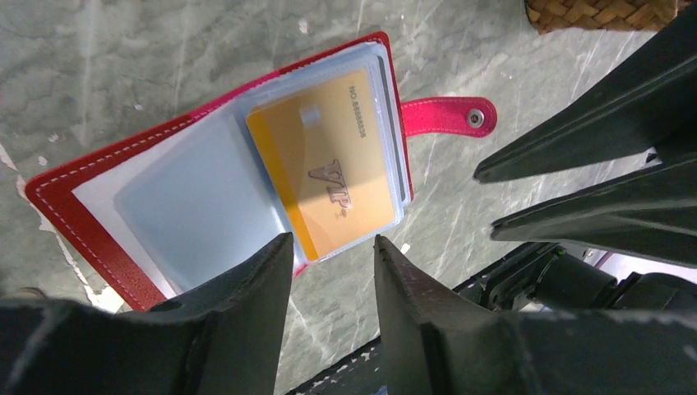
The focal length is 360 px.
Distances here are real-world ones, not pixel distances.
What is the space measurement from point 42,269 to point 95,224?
29 millimetres

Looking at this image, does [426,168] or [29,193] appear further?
[426,168]

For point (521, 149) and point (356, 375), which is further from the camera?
point (356, 375)

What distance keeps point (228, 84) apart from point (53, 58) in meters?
0.056

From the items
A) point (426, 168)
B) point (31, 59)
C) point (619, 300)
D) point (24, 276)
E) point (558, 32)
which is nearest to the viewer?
point (31, 59)

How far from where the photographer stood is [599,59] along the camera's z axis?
0.996 feet

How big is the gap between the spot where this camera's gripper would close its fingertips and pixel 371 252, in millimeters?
91

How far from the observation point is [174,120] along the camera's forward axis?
0.135m

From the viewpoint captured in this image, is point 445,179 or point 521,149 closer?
point 521,149

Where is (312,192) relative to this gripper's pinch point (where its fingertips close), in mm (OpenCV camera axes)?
(-11, -21, 21)

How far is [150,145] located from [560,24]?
24.0cm

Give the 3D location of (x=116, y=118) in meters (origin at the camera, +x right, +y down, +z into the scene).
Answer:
(-0.085, -0.030, 0.129)

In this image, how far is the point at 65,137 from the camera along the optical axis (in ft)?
0.405

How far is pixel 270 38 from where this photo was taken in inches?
5.85

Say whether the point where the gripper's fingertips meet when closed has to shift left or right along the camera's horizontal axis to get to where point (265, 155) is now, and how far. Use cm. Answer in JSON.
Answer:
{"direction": "left", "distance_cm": 2.9}

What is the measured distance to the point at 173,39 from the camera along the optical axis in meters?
0.130

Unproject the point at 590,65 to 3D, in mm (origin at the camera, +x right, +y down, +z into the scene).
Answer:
(207, -114, 298)

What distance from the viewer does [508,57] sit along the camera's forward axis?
236 millimetres

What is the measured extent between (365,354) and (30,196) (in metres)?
0.235

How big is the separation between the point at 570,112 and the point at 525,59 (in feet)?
0.493

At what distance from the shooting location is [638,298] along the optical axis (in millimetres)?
307

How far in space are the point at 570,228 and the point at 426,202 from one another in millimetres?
123

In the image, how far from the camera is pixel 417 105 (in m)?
0.202

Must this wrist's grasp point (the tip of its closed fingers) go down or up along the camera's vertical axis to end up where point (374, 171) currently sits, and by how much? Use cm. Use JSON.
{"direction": "up", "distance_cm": 3.2}

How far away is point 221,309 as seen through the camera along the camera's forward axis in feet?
0.240

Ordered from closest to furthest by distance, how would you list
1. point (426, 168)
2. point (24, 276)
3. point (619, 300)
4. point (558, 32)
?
point (24, 276)
point (426, 168)
point (558, 32)
point (619, 300)

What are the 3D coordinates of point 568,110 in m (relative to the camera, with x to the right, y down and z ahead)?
(0.077, -0.031, 0.123)
